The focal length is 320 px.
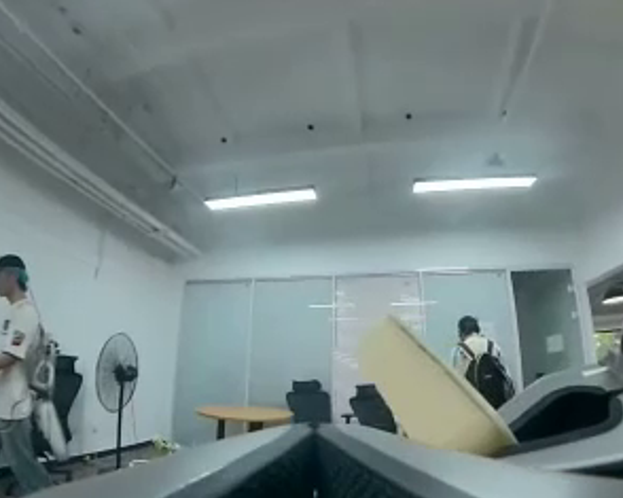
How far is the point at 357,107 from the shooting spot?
330.4cm

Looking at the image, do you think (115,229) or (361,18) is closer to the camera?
(361,18)

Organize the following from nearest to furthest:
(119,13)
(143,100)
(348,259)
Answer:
(119,13)
(143,100)
(348,259)

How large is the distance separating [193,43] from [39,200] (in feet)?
7.296

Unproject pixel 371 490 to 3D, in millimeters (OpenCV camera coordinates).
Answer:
(15, 62, 67)

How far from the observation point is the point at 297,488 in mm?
82

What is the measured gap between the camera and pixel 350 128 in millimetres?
3593

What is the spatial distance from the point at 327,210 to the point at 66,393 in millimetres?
4098

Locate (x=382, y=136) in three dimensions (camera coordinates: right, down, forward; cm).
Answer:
(84.4, -136.3, 370.7)

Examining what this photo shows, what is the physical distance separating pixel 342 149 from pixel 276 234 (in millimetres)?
1656

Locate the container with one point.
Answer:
(429, 382)

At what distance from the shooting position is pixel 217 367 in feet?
13.691

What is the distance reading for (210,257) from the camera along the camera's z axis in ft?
16.001

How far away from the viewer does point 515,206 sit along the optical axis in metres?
4.403

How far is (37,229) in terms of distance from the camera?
2736mm

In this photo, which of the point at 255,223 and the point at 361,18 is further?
the point at 255,223

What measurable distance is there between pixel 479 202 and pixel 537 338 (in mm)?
2194

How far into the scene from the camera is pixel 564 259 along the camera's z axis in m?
3.939
